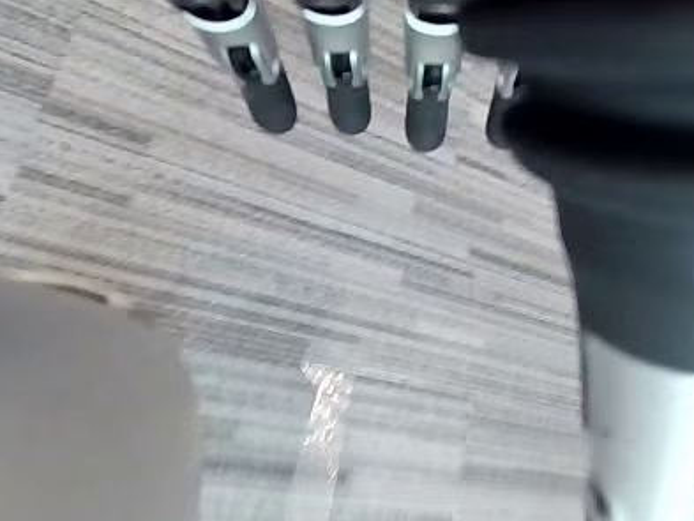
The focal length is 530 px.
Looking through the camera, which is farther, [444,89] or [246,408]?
[246,408]

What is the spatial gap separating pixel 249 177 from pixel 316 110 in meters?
0.125

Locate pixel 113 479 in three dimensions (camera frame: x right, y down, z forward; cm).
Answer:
(-9.0, 8.6, 23.0)

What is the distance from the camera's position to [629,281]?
65mm

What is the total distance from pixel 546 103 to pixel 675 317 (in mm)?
32

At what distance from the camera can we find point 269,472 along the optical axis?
611 mm

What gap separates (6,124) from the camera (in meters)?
0.562

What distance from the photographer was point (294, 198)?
0.655 m

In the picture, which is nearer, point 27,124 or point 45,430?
point 45,430

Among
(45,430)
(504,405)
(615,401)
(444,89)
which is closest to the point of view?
(615,401)

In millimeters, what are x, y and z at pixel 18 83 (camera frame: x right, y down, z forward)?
(-318, -174, 569)

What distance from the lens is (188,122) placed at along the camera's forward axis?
62.1cm

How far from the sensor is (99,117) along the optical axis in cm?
59.0

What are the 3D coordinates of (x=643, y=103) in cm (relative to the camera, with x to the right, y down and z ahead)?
(3.4, -1.8, 5.6)

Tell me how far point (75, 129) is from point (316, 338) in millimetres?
334

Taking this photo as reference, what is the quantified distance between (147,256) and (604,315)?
0.573 meters

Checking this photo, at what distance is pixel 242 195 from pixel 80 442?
43.3 cm

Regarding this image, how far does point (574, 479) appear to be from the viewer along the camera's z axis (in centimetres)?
75.1

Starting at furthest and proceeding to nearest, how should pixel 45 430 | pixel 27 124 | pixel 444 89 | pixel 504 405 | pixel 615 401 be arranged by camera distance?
pixel 504 405 → pixel 27 124 → pixel 45 430 → pixel 444 89 → pixel 615 401

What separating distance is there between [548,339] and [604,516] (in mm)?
727

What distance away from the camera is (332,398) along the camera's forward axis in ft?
2.119

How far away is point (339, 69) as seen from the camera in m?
0.163

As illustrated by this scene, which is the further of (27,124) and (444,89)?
(27,124)
